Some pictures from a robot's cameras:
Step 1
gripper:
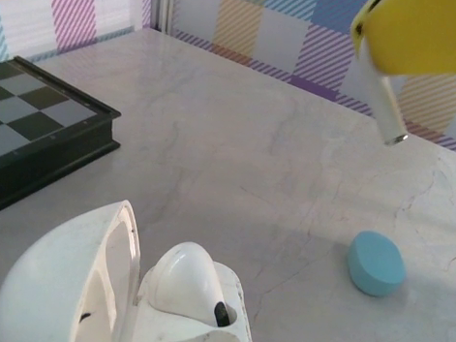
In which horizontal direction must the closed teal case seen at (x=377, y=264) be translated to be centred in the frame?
left
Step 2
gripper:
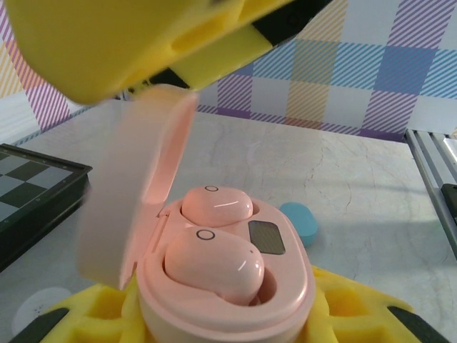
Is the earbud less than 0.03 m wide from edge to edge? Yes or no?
yes
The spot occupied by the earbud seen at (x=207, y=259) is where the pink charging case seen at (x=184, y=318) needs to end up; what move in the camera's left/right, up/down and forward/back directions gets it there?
right by 0.004 m, up by 0.008 m, forward by 0.006 m
